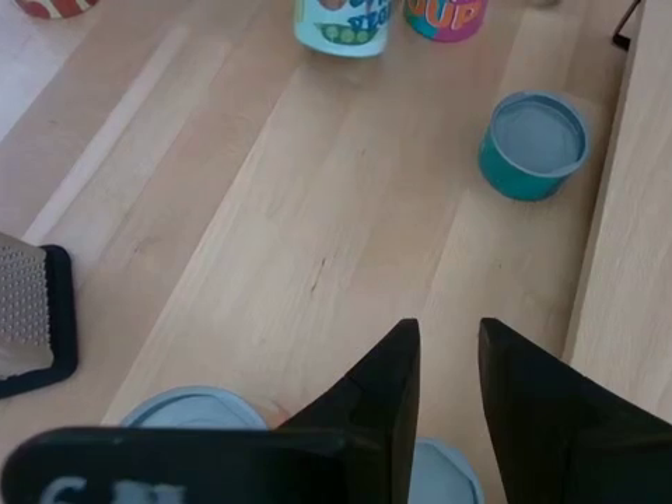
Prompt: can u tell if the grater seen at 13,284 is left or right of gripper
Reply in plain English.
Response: To bring the tool in line with the grater seen at 13,284, nudge it left.

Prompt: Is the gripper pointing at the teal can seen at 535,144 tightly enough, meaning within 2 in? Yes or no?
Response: no

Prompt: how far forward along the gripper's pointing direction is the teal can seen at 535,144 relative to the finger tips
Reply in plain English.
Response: The remaining forward travel before the fingers are even with the teal can seen at 535,144 is 19.7 cm.

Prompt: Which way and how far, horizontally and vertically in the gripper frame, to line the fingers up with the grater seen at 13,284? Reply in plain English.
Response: In the gripper's frame, pointing the fingers straight at the grater seen at 13,284 calls for a shift of 20.0 cm left and 3.2 cm down.

